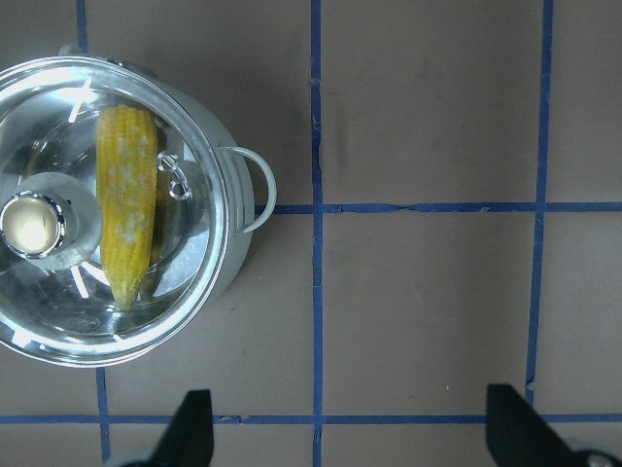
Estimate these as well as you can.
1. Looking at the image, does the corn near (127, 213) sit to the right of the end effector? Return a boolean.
False
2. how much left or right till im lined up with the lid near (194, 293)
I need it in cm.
10.8 cm to the left.
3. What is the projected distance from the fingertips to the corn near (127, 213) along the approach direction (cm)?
23.8 cm.
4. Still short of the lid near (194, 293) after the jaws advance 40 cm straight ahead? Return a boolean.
False
